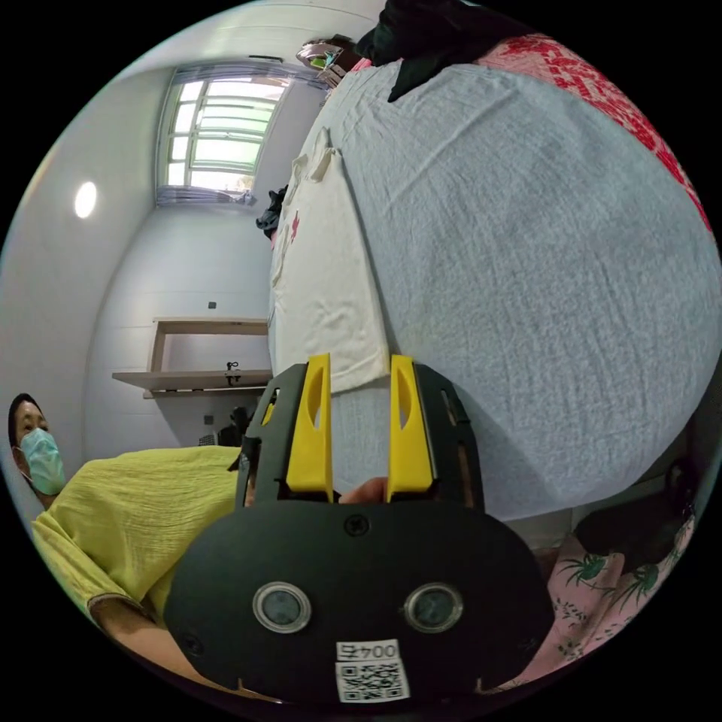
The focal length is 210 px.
please estimate depth for pixel [520, 259]
In centimetres, please. No need to be exact. Use a full sentence. Looking through the camera, pixel [520, 259] is about 11 centimetres away.
please estimate depth for pixel [412, 200]
In centimetres, please. No need to be exact. Use a full sentence. Looking through the camera, pixel [412, 200] is about 19 centimetres away.
please estimate depth for pixel [427, 262]
In centimetres, please. No need to be exact. Use a full sentence. Looking through the camera, pixel [427, 262] is about 18 centimetres away.
please estimate depth for pixel [227, 384]
In centimetres, please. No need to be exact. Use a full sentence. Looking through the camera, pixel [227, 384] is about 220 centimetres away.
please estimate depth for pixel [250, 263]
In centimetres, please. No need to be exact. Use a full sentence. Looking through the camera, pixel [250, 263] is about 332 centimetres away.
